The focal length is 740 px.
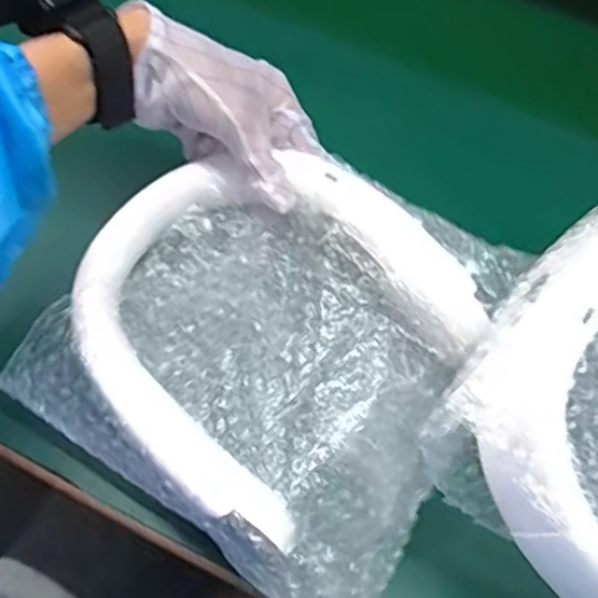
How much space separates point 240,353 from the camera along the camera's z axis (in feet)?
1.249

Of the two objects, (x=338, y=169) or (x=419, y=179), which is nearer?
(x=338, y=169)

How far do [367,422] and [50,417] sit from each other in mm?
162

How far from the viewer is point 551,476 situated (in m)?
0.288

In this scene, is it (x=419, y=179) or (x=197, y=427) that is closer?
(x=197, y=427)

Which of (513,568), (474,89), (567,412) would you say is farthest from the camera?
(474,89)

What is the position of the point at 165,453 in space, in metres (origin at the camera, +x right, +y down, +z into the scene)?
(-0.064, 0.074, 0.347)

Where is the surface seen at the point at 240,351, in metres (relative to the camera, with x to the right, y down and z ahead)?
(-0.031, 0.027, 0.381)

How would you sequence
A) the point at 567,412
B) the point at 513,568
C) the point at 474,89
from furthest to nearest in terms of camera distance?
the point at 474,89 > the point at 513,568 > the point at 567,412

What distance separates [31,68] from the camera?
13.39 inches

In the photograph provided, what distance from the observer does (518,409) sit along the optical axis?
295 mm

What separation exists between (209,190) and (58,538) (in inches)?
13.26

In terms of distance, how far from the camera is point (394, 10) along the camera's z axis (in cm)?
61.0

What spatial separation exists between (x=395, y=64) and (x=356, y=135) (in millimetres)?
65

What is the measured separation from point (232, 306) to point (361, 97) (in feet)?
0.965

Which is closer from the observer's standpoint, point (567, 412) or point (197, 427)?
point (567, 412)

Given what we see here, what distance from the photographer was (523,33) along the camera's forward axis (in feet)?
1.964

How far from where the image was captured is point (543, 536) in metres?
0.308

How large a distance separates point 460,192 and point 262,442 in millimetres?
341

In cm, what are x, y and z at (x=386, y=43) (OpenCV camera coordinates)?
(7.0, -20.9, 61.7)

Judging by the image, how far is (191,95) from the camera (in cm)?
39.0

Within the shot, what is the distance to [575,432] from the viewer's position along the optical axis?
0.303 m

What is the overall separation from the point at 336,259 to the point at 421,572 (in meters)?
0.173
